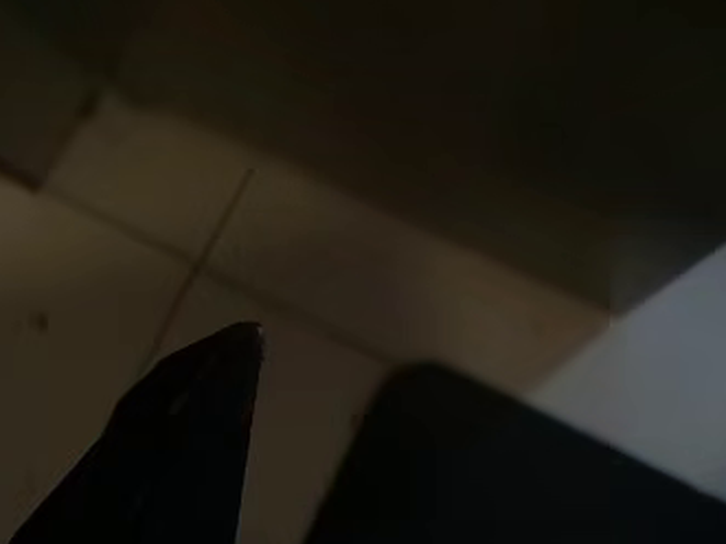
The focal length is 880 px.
(1) In this picture, how far from the camera is the spot at x=180, y=316?
Solution: 78.2 cm
(2) Compared with the spot at x=97, y=172, is the spot at x=683, y=523 farther from the camera? Answer yes or no.
Solution: no
(3) Tell me the distance from the viewpoint to the spot at x=233, y=183.
Solution: 80.1 cm
(4) Estimate the distance from the camera to the spot at x=632, y=477.
Solution: 69.3 cm
(5) how far between the spot at x=632, y=477 and the spot at x=97, y=172
Solution: 53.7 cm
(6) What is the distance between the camera and the spot at x=316, y=341?
Solution: 75.9 cm
(7) I want to know how far the spot at x=459, y=376 is from the camera.
Solution: 73.4 cm
